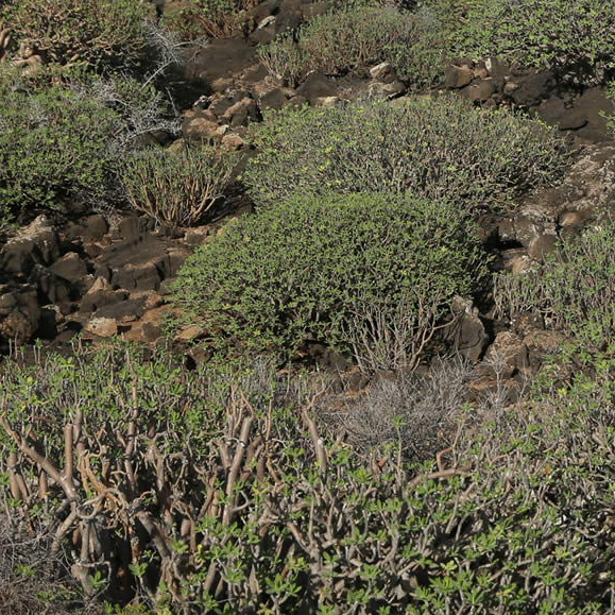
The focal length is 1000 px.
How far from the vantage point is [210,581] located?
3095 mm

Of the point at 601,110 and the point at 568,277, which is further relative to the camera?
the point at 601,110

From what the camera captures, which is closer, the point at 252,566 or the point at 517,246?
the point at 252,566

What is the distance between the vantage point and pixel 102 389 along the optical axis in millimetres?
4555

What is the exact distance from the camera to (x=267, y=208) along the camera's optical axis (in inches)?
356

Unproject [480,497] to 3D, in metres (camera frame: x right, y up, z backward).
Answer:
(0.59, -0.65, -3.38)

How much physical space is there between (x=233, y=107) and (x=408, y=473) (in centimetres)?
913

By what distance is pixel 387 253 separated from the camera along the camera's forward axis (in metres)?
6.88

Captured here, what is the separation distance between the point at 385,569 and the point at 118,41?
11.7 m

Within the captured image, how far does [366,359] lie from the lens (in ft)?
21.9

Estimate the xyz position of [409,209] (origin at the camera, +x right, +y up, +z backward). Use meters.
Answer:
(0.75, 0.72, -7.32)

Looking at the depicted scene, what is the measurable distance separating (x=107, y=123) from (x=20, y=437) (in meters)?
7.54

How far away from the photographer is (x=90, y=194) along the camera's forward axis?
33.0 feet

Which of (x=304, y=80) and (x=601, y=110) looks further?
(x=304, y=80)

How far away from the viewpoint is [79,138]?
10.3 meters

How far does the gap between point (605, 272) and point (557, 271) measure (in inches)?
13.3

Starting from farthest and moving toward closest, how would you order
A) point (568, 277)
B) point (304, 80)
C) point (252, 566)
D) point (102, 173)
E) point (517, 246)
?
point (304, 80) > point (102, 173) > point (517, 246) > point (568, 277) > point (252, 566)

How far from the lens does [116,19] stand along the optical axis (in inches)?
538

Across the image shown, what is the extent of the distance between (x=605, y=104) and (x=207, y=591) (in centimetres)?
894

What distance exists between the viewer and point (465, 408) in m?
4.43

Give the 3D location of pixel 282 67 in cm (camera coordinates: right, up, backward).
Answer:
(-34, 324, -1355)

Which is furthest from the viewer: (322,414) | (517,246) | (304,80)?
(304,80)

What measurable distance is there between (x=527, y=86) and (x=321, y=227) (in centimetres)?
518
